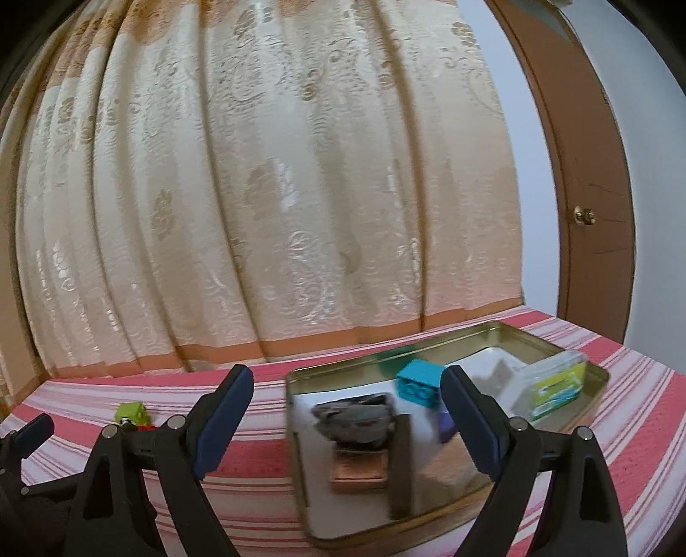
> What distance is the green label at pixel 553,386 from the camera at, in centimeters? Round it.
17 centimeters.
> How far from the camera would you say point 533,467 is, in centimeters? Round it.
5 centimeters.
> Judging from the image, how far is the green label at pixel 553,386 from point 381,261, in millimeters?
300 millimeters.
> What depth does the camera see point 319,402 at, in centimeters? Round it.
27 centimeters.
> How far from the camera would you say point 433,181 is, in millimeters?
360 millimeters.
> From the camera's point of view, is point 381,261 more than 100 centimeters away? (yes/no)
No.
